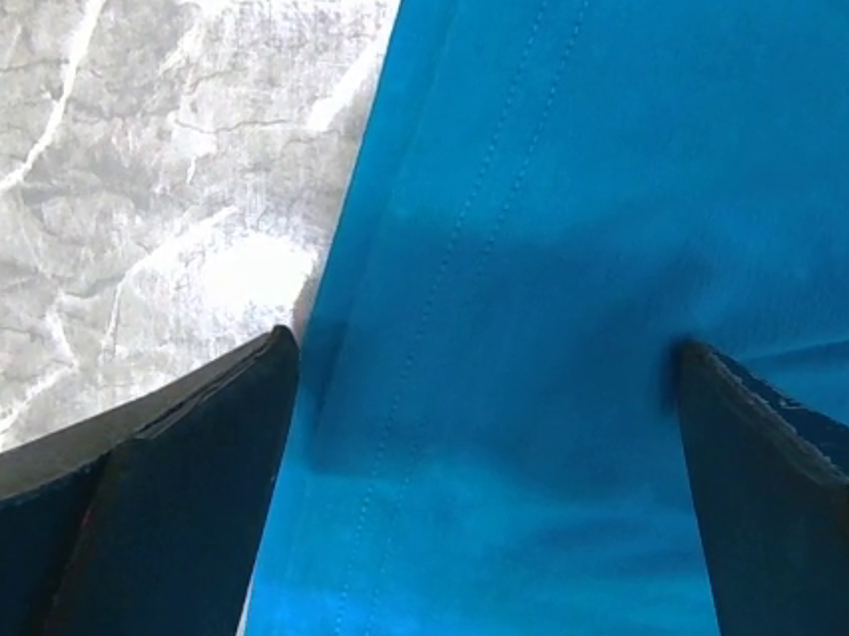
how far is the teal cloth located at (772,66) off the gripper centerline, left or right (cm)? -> 5.1 cm right to line up with the teal cloth located at (772,66).
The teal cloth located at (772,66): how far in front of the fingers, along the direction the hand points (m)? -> Approximately 0.035 m.
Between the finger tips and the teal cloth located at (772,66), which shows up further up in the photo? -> The teal cloth located at (772,66) is further up in the photo.
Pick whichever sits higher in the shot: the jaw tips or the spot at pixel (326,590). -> In the shot, the jaw tips appear higher than the spot at pixel (326,590).
